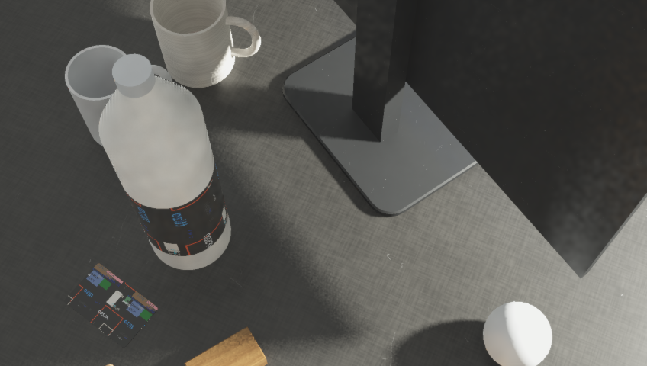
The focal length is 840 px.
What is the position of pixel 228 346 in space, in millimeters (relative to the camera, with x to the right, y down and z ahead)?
(-94, 163, 838)

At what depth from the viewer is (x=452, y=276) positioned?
89.6cm

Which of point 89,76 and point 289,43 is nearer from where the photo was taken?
point 89,76

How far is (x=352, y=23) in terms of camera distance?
1.047 meters

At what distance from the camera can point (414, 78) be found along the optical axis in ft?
2.798

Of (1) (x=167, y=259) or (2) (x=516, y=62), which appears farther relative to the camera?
(1) (x=167, y=259)

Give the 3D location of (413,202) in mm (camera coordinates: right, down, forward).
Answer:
(98, 21, 925)

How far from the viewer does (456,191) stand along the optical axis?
941 mm

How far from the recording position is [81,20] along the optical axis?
3.446 feet

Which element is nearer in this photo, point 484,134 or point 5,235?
point 484,134

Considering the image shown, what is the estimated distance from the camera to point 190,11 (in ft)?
3.287

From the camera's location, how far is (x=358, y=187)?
0.934 meters

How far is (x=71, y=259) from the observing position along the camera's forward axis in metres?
0.907

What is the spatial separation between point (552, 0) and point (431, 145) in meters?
0.378

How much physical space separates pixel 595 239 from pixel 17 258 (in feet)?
1.944

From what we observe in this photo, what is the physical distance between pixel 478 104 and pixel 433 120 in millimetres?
206

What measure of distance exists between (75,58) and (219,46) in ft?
0.521
